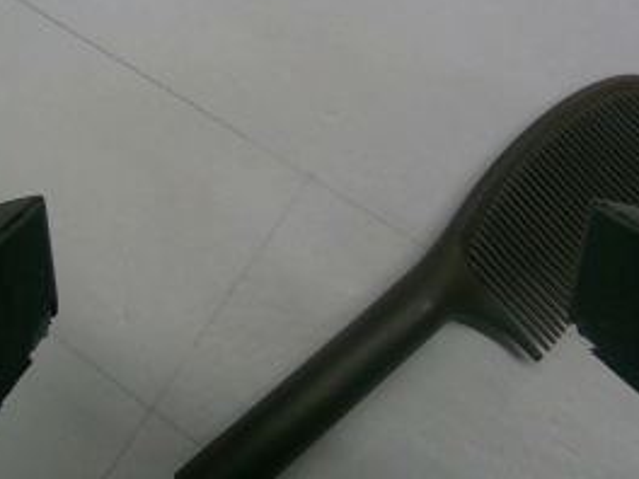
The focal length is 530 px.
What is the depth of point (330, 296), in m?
0.171
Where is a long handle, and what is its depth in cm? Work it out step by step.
Position in the image: (274, 434)
Endpoints: (310, 359), (352, 407)
Span in the image = √((352 − 310)² + (407 − 359)²) = 64 px
Physical span ≈ 1.8 cm
Distance from the camera = focal length × physical span ÷ span in the image = 530 × 1.8 ÷ 64 = 14.9 cm
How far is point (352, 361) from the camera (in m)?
0.151
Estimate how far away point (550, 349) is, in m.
0.161
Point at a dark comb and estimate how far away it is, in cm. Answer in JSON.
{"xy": [625, 146], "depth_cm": 17.3}
